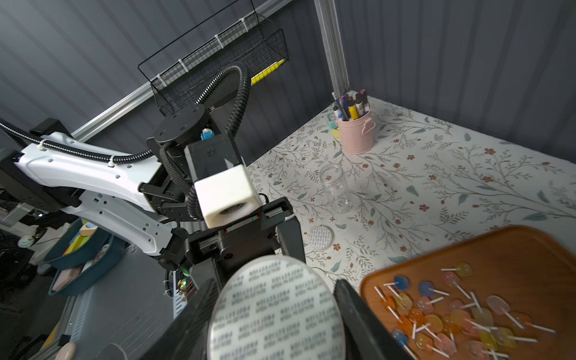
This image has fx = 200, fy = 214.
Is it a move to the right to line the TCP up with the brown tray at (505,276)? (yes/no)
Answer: Yes
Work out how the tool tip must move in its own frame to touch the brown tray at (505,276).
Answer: Right 35.4 centimeters, then down 18.5 centimeters, then forward 15.8 centimeters
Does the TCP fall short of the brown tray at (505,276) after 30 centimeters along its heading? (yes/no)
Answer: No
